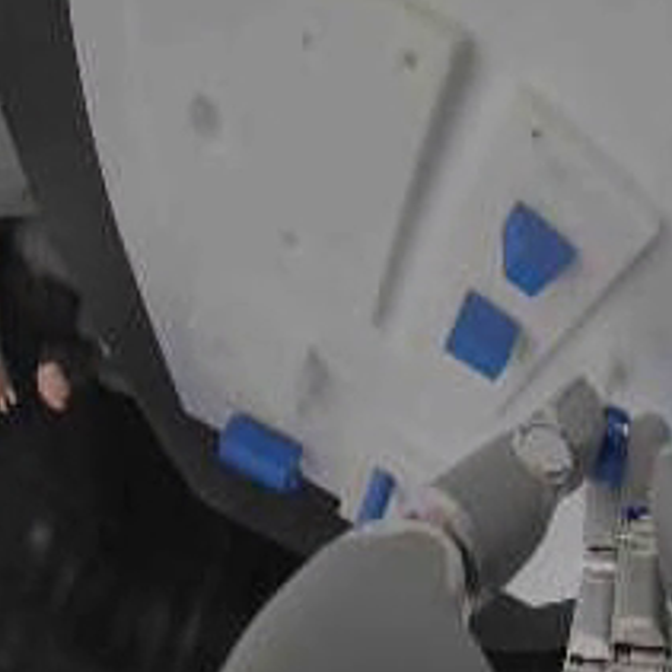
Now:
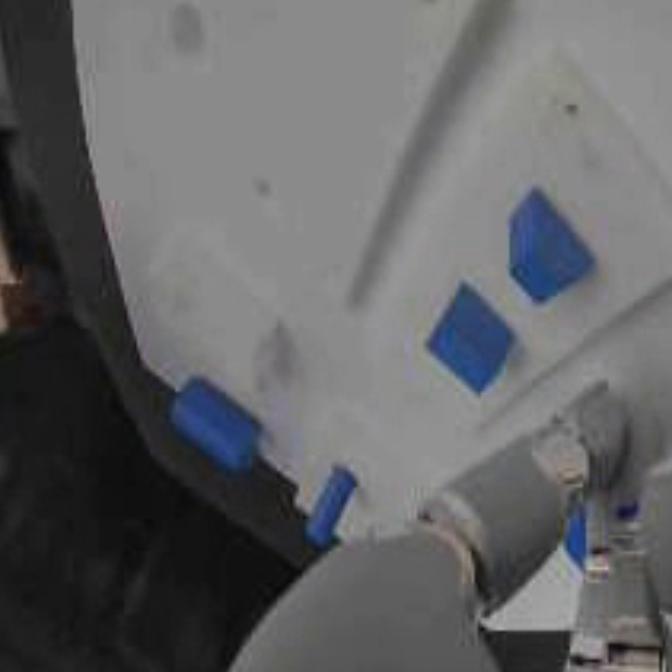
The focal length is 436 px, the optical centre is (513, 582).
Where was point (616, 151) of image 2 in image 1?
[577, 159]
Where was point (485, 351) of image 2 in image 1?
[495, 344]
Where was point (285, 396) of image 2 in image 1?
[322, 416]
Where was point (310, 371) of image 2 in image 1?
[344, 389]
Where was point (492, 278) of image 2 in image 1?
[492, 281]
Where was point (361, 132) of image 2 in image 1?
[368, 181]
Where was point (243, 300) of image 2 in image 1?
[278, 337]
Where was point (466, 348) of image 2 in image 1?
[478, 344]
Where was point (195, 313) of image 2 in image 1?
[233, 356]
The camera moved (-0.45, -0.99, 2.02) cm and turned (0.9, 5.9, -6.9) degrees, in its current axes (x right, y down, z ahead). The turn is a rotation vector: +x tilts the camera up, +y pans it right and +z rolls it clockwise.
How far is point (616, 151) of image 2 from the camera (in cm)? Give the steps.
In image 1: (577, 159)
Lens distortion: too large to triangulate
Depth ≈ 7.2 cm
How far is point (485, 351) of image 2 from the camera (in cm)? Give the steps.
In image 1: (495, 344)
Lens distortion: too large to triangulate
Depth ≈ 11.3 cm
